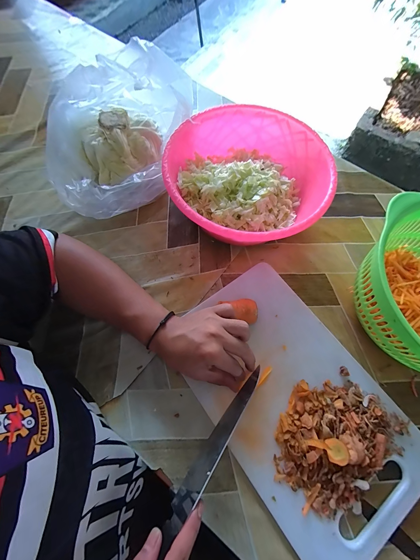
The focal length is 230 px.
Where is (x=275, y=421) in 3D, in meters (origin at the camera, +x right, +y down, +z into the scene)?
(0.081, 0.175, 0.283)

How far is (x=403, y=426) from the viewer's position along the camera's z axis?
286 mm

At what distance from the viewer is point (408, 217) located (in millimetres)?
277

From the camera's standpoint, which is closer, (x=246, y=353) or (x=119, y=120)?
(x=246, y=353)

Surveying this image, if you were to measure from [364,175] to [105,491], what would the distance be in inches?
23.84

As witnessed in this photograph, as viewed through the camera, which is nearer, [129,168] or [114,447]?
[114,447]

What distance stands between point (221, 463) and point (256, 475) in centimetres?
4.1

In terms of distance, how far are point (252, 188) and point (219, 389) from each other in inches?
11.12

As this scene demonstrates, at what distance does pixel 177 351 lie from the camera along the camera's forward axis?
260 mm

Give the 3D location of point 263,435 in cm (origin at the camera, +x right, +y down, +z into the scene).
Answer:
(6.5, 18.9, 27.8)

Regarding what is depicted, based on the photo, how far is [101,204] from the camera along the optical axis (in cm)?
33.2

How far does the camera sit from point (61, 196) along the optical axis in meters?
0.339

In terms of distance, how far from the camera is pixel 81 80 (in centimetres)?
31.2

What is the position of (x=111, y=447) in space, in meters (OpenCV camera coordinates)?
(-0.101, 0.172, 0.235)

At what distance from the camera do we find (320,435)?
269 millimetres

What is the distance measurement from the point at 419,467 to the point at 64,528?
37.4cm

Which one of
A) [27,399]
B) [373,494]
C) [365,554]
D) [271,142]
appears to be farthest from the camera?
[271,142]

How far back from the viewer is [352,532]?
254mm

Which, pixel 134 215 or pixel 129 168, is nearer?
pixel 129 168

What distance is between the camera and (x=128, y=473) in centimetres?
25.4

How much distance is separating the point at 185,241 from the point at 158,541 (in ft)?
1.123

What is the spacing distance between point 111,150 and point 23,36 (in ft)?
1.672

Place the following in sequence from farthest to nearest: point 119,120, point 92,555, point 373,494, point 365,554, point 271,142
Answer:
point 271,142 > point 119,120 > point 373,494 > point 365,554 > point 92,555
